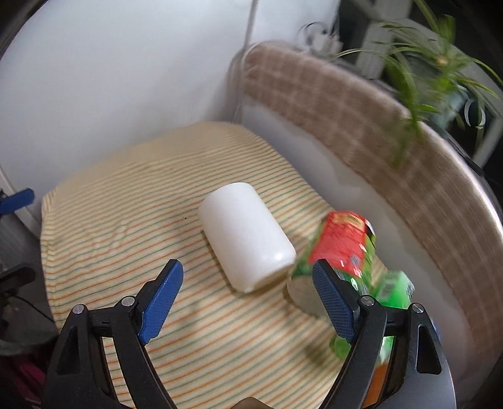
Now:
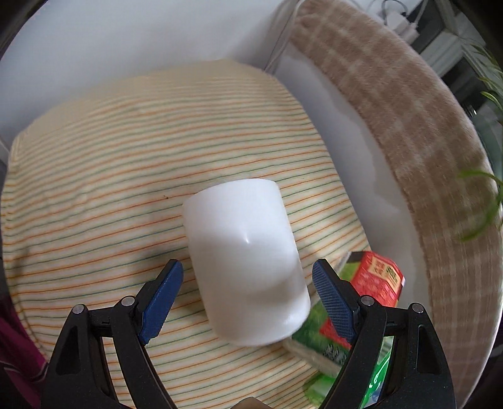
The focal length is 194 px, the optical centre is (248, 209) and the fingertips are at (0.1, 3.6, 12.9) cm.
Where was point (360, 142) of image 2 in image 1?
[314, 151]
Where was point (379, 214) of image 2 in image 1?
[349, 199]
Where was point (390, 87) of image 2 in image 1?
[320, 101]
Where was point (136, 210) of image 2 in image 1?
[166, 229]
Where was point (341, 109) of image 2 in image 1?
[294, 133]
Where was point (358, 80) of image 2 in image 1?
[298, 106]
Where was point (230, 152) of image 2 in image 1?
[221, 183]
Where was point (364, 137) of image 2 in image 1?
[316, 147]
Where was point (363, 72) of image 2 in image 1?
[299, 99]
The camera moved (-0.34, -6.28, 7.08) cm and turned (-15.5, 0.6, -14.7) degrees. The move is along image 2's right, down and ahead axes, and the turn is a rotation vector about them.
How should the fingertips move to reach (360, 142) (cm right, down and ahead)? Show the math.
Same point in image 1: (314, 151)
Lens distortion: too large to triangulate
Depth by eye ≈ 22.5 cm
Right of the camera ≈ 15.6 cm
Down from the camera ≈ -9.3 cm
Offset = (right, down, depth) - fingertips = (15.6, -9.3, 22.5) - (0.1, 3.6, 12.9) = (15.5, -12.9, 9.6) cm
Between the fingers? no
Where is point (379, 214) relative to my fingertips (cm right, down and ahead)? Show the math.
Same point in image 1: (349, 199)
Lens distortion: large, but it mostly cancels out here
With the camera's turn undone = (349, 199) rotated by (15.5, -0.6, 14.7) degrees = (356, 172)
Parallax in y = 172 - 214 = -42 px
Pixels from centre = 172 - 209 = -37 px
Depth = (focal length * move down - pixels from centre * move ahead) / parallax = (194 * (-6.28) - (-37) * 7.08) / (-42) = (-1218.32 - (-261.96)) / (-42) = -956.36 / (-42) = 22.8 cm
Right of the camera ≈ 18.6 cm
Down from the camera ≈ 0.7 cm
Offset = (right, down, depth) - fingertips = (18.6, 0.7, 22.8) - (0.1, 3.6, 12.9) = (18.5, -2.9, 9.9) cm
Between the fingers? no
